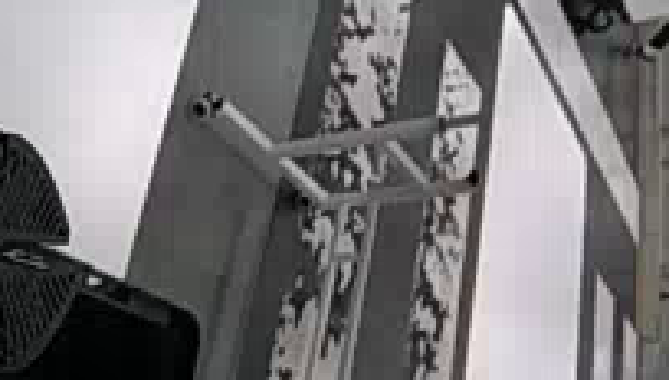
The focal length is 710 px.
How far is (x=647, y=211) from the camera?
19.858 ft

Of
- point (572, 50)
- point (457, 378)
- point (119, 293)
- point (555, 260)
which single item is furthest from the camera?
point (572, 50)

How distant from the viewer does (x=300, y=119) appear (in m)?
2.037

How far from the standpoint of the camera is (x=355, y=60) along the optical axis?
7.664 ft

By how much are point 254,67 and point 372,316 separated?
896mm

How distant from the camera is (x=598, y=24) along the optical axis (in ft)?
16.197

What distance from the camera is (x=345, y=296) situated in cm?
213.1

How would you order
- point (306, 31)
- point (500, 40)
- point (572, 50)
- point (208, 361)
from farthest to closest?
point (572, 50)
point (306, 31)
point (208, 361)
point (500, 40)

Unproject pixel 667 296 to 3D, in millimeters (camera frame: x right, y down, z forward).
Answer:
(2775, 900, 6012)

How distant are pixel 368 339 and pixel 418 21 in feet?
4.081

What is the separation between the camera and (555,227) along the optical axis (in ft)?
4.869

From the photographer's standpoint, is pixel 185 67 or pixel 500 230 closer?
pixel 500 230

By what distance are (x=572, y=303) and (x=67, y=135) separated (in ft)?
4.261

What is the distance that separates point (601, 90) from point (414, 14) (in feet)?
9.989

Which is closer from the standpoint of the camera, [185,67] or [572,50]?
[185,67]

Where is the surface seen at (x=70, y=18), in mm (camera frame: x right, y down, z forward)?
(-186, -121, 502)

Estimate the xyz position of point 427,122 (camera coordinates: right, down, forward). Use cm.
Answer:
(19.7, -14.1, 154.8)

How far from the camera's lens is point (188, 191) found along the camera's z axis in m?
1.644

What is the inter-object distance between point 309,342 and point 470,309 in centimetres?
97.3

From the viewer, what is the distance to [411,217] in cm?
259.1

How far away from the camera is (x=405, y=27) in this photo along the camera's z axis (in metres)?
2.671

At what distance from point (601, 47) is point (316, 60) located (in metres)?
3.900

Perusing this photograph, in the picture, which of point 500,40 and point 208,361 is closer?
point 500,40
